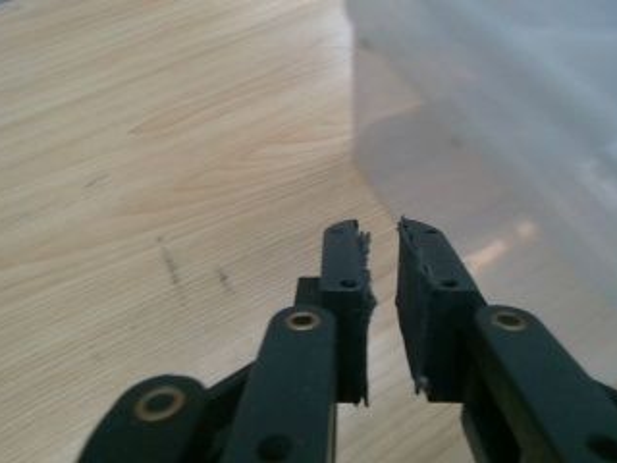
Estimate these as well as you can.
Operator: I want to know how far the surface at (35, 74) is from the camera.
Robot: 29.1 cm
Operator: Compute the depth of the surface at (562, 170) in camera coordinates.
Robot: 22.7 cm
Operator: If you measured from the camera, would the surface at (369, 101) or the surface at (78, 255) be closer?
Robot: The surface at (78, 255)
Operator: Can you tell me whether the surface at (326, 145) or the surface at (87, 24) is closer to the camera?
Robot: The surface at (326, 145)
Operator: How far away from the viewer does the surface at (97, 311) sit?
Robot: 20.3 cm
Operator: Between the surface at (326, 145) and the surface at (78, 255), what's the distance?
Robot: 14.4 cm
